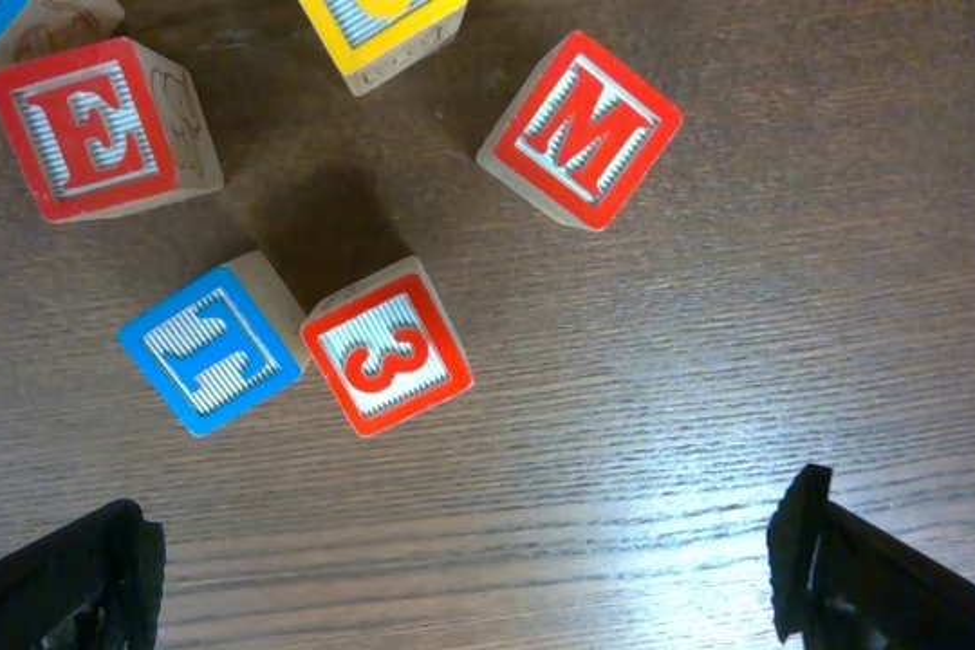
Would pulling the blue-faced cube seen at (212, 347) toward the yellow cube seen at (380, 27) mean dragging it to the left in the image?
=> no
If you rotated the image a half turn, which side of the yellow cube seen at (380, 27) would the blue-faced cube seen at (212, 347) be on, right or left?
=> right
